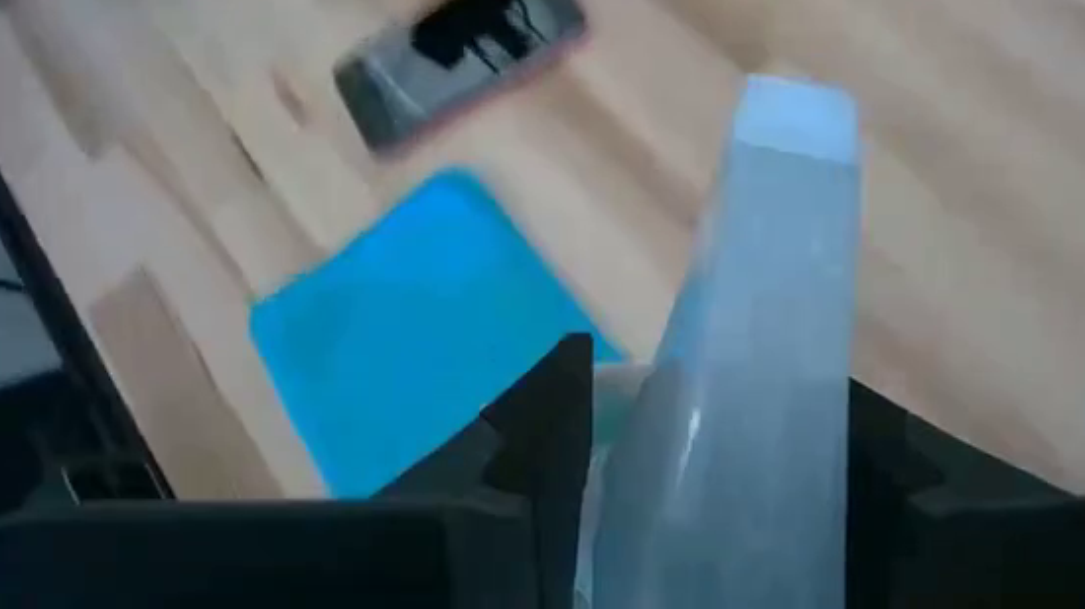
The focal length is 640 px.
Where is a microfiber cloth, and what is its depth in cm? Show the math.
Location: (405, 332)
Opposite edges: (283, 401), (541, 260)
Size in the image = √((541 - 283)² + (401 - 260)²) = 294 px
Physical size ≈ 15.7 cm
Distance = focal length × physical size / size in the image = 640 × 15.7 / 294 = 34.2 cm
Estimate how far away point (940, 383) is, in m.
0.282
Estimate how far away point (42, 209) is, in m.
0.412
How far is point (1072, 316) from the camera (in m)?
0.280
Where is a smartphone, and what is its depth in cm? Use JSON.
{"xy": [444, 60], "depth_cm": 39.3}
